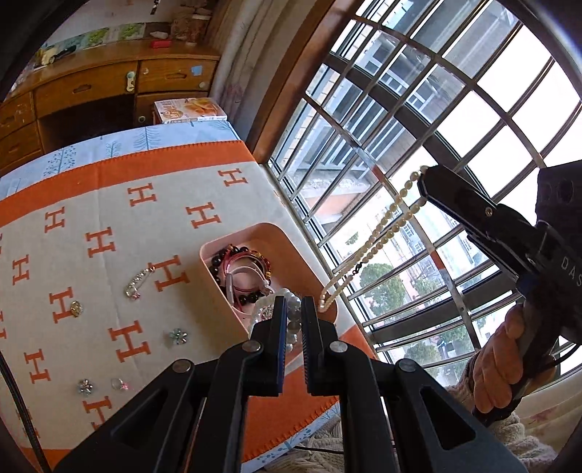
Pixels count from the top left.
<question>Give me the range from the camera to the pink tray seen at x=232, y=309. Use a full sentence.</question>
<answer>The pink tray seen at x=232, y=309 sits 238 millimetres from the camera.</answer>
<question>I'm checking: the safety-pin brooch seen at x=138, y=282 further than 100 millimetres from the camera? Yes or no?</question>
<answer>yes</answer>
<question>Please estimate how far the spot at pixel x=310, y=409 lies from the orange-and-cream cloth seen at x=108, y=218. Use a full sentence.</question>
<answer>The Euclidean distance from the spot at pixel x=310, y=409 to the orange-and-cream cloth seen at x=108, y=218 measures 406 millimetres.</answer>
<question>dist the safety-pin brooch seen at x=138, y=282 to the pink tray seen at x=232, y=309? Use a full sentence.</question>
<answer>The safety-pin brooch seen at x=138, y=282 and the pink tray seen at x=232, y=309 are 138 millimetres apart.</answer>
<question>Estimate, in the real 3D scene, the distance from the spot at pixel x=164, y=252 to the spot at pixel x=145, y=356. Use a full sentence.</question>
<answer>Between the spot at pixel x=164, y=252 and the spot at pixel x=145, y=356, the distance is 146 millimetres.</answer>
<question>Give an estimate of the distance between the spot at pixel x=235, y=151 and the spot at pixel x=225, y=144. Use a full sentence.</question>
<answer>A straight line from the spot at pixel x=235, y=151 to the spot at pixel x=225, y=144 would be 32 millimetres long.</answer>
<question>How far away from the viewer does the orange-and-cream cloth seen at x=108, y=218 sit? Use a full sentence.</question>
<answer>Relative to the camera, the orange-and-cream cloth seen at x=108, y=218 sits at a depth of 259 millimetres.</answer>
